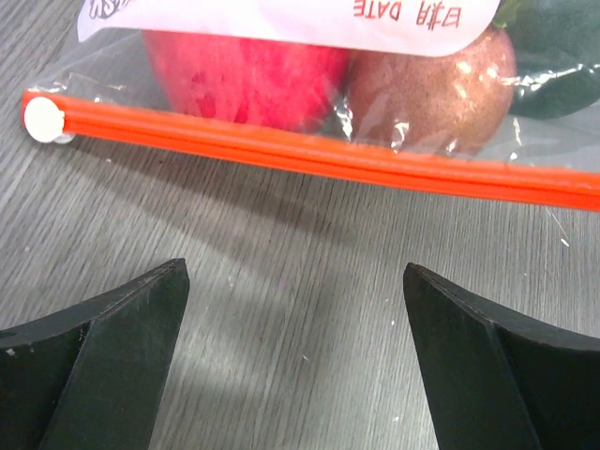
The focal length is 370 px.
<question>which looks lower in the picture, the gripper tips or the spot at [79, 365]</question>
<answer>The spot at [79, 365] is lower in the picture.</answer>
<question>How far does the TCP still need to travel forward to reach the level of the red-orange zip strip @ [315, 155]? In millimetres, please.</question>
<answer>I'd say 8 millimetres.</answer>
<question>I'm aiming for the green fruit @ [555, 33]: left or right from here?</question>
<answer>Easy: right.</answer>
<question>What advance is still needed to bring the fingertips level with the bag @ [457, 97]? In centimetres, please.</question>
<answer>Roughly 1.6 centimetres.</answer>
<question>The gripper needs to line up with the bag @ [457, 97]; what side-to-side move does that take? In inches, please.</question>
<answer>I'd say 1.9 inches right.</answer>
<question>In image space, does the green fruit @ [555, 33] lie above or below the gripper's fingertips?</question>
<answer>In the image, the green fruit @ [555, 33] is above the gripper's fingertips.</answer>
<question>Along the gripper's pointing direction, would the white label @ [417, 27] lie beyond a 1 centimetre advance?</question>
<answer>Yes.</answer>
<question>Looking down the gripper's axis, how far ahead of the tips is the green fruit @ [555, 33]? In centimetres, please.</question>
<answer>Something like 2.7 centimetres.</answer>
